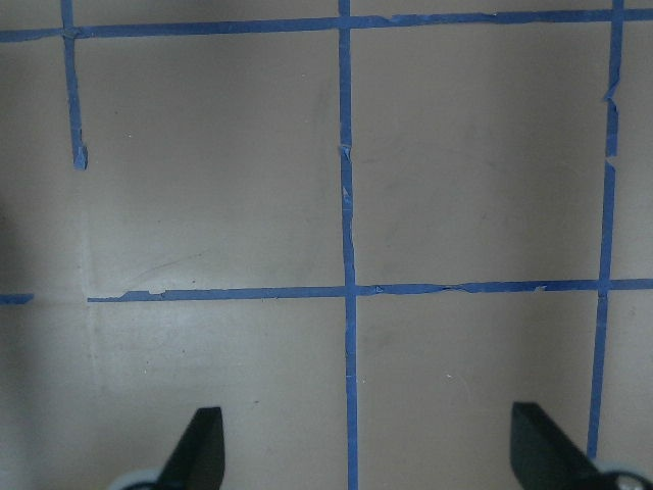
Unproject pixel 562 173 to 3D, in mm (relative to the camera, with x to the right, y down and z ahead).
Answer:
(209, -62, 427)

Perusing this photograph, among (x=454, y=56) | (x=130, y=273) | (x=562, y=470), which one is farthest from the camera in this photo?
(x=130, y=273)

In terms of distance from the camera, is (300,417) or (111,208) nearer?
(111,208)

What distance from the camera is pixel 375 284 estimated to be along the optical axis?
444 mm

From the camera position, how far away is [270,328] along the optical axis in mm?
452

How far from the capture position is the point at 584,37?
1.343 feet

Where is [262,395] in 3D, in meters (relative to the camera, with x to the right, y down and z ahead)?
(-0.068, 0.151, 0.462)

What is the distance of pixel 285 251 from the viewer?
44.1 centimetres

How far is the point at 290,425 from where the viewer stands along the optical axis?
46.6 cm

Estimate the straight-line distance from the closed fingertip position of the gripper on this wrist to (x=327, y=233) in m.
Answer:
0.287

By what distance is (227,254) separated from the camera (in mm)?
441

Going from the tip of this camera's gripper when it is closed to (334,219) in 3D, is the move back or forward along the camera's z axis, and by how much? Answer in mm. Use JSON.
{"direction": "forward", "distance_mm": 276}

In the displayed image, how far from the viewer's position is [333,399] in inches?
18.18

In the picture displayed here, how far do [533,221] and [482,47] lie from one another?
0.530 ft

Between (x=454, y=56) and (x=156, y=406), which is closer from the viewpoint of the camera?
(x=454, y=56)

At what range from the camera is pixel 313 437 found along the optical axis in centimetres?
46.8

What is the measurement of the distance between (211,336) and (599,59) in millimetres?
433

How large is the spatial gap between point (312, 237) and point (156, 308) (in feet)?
0.540

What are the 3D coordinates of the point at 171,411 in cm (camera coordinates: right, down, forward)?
(-15.9, 16.8, 46.5)

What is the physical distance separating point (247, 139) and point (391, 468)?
350 millimetres

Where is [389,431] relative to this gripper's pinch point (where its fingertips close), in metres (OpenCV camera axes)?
(0.045, 0.127, 0.307)

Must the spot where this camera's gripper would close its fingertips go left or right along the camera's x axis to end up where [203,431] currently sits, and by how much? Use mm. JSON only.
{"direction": "left", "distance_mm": 46}

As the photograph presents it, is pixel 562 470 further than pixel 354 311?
No

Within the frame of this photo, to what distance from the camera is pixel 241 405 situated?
0.464m

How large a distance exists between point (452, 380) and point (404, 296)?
9.7cm

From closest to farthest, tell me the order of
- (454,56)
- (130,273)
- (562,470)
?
(562,470) → (454,56) → (130,273)

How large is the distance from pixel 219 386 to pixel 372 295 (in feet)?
0.572
